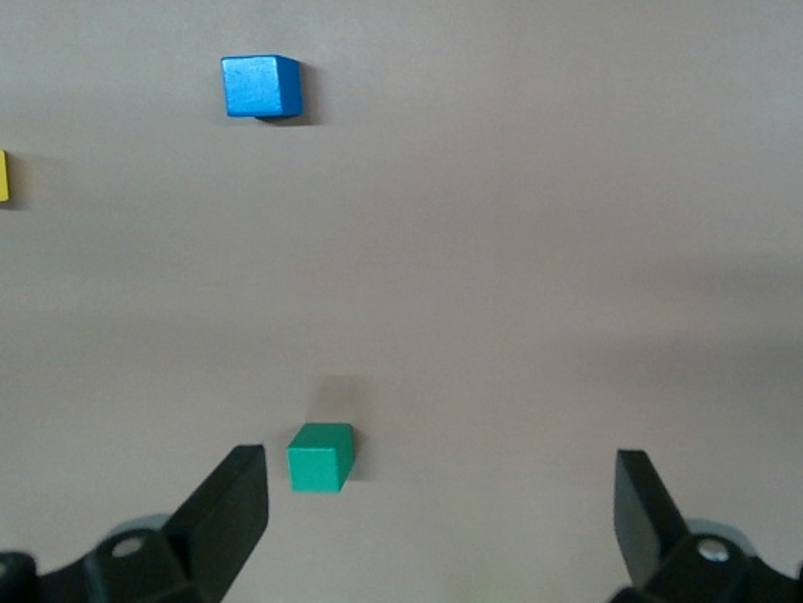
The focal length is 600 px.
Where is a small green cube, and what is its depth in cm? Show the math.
Location: (321, 451)
Edge pixels: (320, 424), (320, 491)
Apparent size = 491 - 424 = 67 px
True size ~ 6.4 cm
Distance from the camera = focal length * true size / apparent size = 600 * 6.4 / 67 = 57.3 cm
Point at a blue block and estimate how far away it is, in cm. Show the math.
Location: (262, 85)
Edge pixels: (224, 88), (300, 84)
Apparent size = sqrt((300 - 224)**2 + (88 - 84)**2) = 76 px
True size ~ 6.5 cm
Distance from the camera = focal length * true size / apparent size = 600 * 6.5 / 76 = 51.3 cm
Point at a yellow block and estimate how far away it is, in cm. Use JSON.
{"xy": [0, 184], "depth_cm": 57.2}
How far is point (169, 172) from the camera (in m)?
0.574
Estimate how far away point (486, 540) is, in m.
0.631
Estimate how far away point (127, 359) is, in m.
0.615
